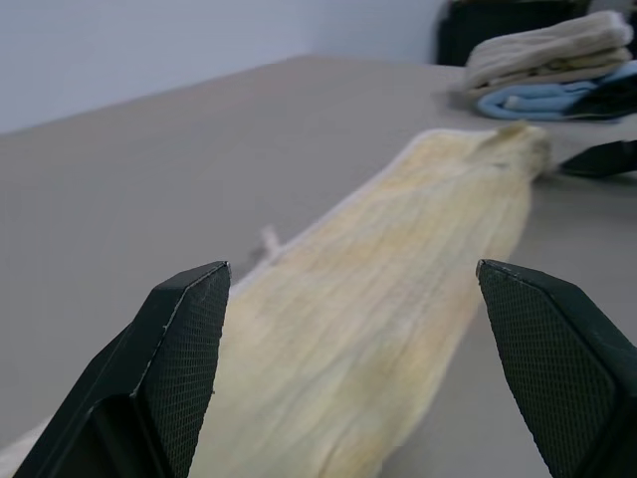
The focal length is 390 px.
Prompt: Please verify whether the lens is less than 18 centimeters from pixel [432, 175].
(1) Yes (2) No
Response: (2) No

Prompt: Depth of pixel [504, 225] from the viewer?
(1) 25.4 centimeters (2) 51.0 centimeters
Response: (1) 25.4 centimeters

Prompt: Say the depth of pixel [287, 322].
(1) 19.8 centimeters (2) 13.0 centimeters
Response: (1) 19.8 centimeters

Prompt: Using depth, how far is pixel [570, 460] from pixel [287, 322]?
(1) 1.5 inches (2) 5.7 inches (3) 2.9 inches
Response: (2) 5.7 inches

